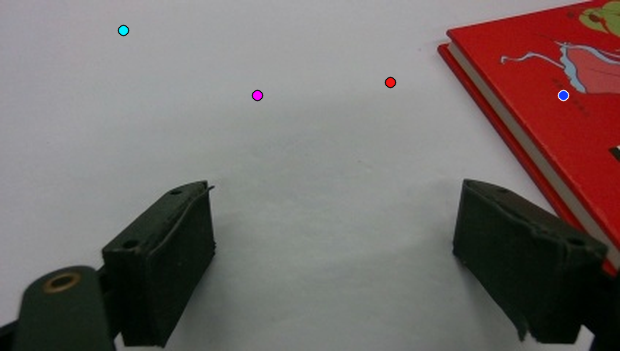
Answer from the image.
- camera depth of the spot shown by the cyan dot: 15 centimetres
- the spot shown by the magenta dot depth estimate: 13 centimetres
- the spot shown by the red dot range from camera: 14 centimetres
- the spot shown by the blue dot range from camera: 12 centimetres
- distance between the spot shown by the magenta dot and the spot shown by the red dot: 6 centimetres
